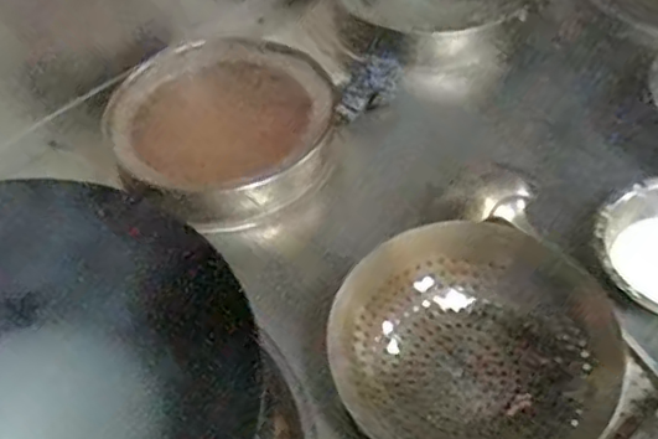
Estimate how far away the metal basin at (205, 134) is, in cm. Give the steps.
Opposite edges: (104, 132), (333, 132)
True size ≈ 30.6 cm
Size in pixels = 333 - 104 = 229 px
Focal length ≈ 750 px
Distance = focal length · true size / size in pixels = 750 · 30.6 / 229 = 100.2 cm
